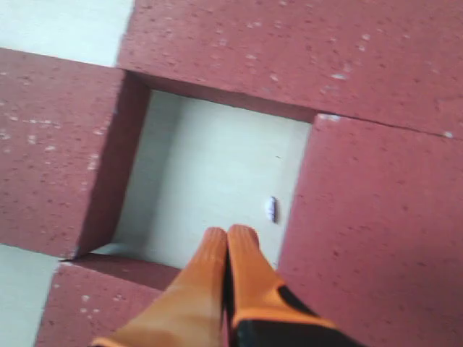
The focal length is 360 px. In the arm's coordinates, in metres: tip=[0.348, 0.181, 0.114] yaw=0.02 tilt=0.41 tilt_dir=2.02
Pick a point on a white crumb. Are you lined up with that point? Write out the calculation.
White crumb: pixel (273, 210)
Spot straight below the gripper: (258, 206)
Gap right in the picture ≈ 0.010 m
Gap up in the picture ≈ -0.002 m
Picture right, in the arm's axes = (cos(yaw), sin(yaw)) = (cos(0.02), sin(0.02)) = (1.000, 0.020)
Picture up, in the arm's axes = (-sin(yaw), cos(yaw)) = (-0.020, 1.000)
Move = gap right × picture right + gap up × picture up = 0.010 × (1.000, 0.020) + (-0.002) × (-0.020, 1.000) = (0.010, -0.002) m
New position = tip + move = (0.348, 0.181) + (0.010, -0.002) = (0.358, 0.179) m
Distance to move = √(0.010² + (-0.002)²) = 0.010 m
Lined up (within 0.02 m)? 0.010 < 0.02, so yes
